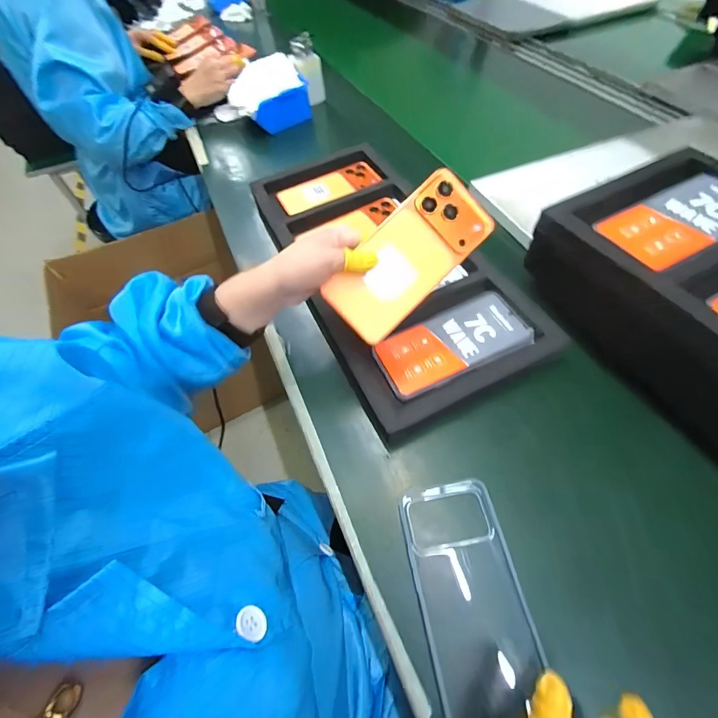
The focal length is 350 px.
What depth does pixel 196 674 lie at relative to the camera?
0.182 m

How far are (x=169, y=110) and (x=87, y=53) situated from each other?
14.7 centimetres

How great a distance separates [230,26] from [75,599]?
1.523 m

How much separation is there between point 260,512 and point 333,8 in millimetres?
1680

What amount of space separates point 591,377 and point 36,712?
45.6 centimetres

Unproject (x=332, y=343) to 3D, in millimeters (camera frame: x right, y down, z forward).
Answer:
(-31, -18, 413)

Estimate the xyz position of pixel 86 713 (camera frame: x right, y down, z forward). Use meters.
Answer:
(-0.125, 0.162, 0.160)

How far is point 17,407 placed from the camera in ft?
0.537

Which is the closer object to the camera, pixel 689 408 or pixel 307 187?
pixel 689 408

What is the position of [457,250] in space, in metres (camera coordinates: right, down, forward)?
(0.092, -0.101, 0.332)

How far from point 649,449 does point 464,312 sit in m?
0.217

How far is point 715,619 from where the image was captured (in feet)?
0.907

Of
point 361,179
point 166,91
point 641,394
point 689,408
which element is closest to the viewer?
point 689,408

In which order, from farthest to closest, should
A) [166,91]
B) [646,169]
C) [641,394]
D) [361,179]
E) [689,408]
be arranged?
[166,91], [361,179], [646,169], [641,394], [689,408]

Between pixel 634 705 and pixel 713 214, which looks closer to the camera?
pixel 634 705

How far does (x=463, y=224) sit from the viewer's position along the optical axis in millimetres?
328

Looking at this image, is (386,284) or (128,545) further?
(386,284)

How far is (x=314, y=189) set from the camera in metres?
0.577

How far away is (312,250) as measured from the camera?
0.304 meters

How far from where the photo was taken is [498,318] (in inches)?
15.73

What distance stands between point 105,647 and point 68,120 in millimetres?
933

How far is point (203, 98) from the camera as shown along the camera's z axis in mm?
742

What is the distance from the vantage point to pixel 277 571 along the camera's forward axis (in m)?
0.258
